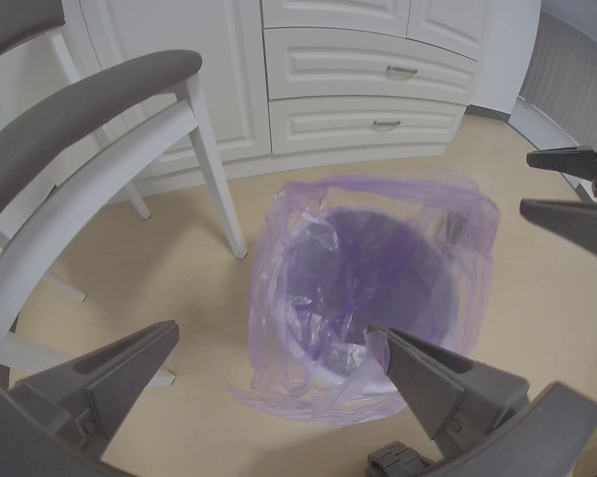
The distance from the camera to the spot at pixel (x=371, y=120) is 0.603 metres.
In this image, the depth of the spot at pixel (x=224, y=306) is roughly 0.438 metres.
Measured from the camera, the spot at pixel (x=304, y=55) is 0.398 metres away.
From where the picture was taken, the spot at pixel (x=252, y=172) is about 0.673 metres away.
The camera is separated from the spot at pixel (x=81, y=276) by 0.427 metres.
The direct distance between the spot at pixel (x=81, y=276) and the spot at pixel (x=456, y=161) works out to 1.544 metres.
